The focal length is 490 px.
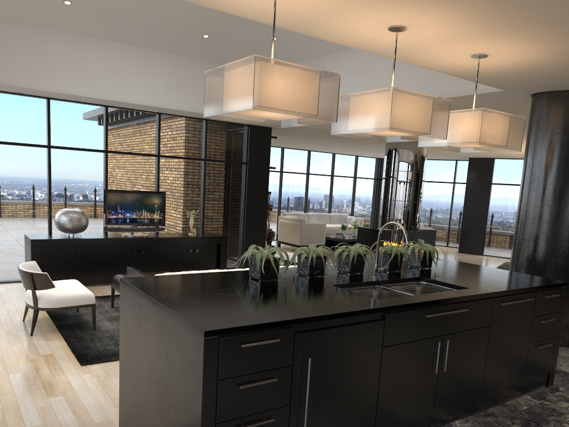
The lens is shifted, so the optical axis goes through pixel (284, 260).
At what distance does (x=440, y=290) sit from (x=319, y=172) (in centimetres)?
1216

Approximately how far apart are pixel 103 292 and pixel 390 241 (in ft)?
19.2

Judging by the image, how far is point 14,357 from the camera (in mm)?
4431

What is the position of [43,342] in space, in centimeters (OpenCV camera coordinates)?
(-239, 81, 486)

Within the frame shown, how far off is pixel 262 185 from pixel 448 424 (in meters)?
6.92

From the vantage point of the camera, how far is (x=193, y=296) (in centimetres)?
263

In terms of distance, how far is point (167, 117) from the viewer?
8289mm

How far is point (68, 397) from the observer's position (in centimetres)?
372

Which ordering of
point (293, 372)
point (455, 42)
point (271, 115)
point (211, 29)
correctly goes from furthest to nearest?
point (211, 29) > point (455, 42) > point (271, 115) > point (293, 372)

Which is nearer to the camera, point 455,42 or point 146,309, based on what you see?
point 146,309

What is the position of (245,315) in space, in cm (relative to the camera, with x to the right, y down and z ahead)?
(-19, 26, 232)

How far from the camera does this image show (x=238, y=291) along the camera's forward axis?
2826 millimetres

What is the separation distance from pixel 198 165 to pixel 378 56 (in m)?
3.81

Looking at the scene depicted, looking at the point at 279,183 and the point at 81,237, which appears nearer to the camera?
the point at 81,237

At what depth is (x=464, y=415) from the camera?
331 centimetres

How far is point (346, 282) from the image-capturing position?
326 centimetres

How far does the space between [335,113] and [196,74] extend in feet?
19.0

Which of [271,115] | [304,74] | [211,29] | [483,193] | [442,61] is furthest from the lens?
[483,193]

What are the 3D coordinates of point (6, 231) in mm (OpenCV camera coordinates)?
(-4076, -433, 7204)

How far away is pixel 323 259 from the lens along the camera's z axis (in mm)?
3314

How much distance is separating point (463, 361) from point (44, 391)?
3.10 metres

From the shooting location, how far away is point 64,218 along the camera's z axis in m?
7.03

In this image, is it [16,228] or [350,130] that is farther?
[16,228]
